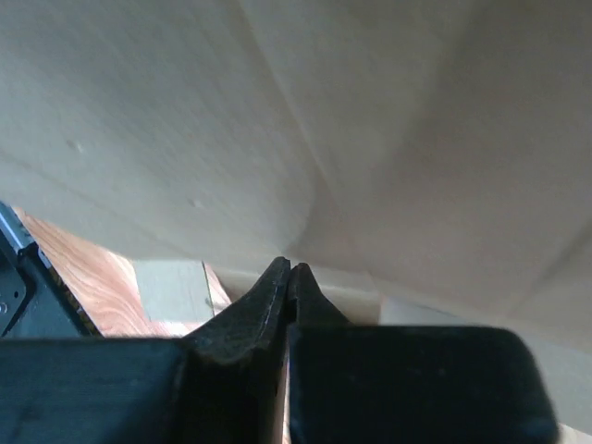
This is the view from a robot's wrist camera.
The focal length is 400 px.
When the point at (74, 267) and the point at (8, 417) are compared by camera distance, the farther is the point at (74, 267).
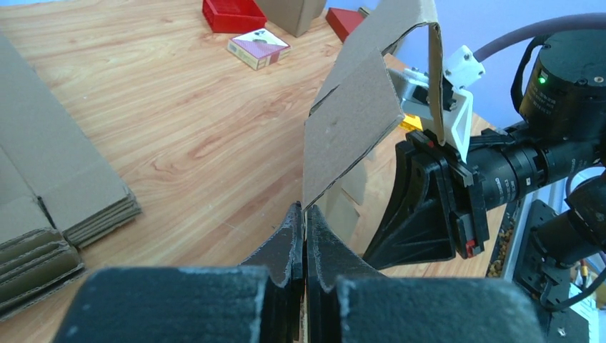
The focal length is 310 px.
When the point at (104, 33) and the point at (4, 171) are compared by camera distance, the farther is the point at (104, 33).
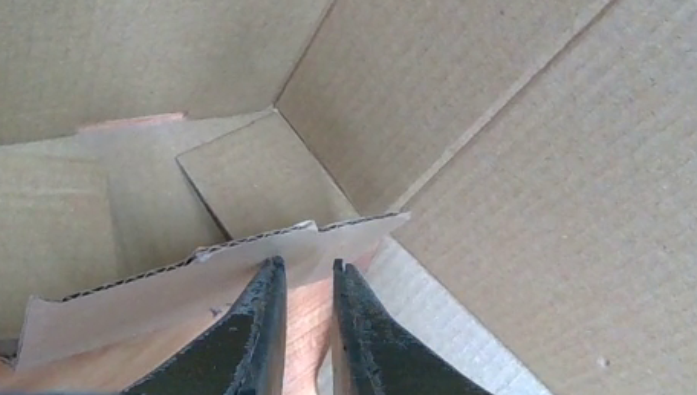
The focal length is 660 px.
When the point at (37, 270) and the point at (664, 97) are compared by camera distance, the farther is the point at (37, 270).
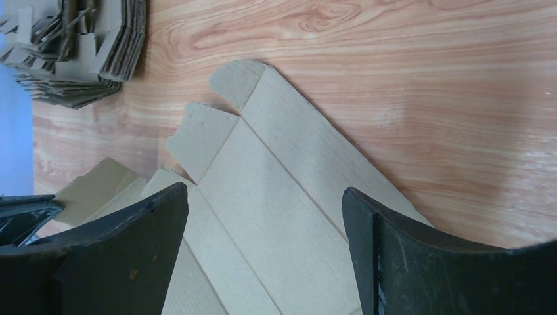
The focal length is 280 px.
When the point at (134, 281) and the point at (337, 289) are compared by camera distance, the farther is the point at (337, 289).
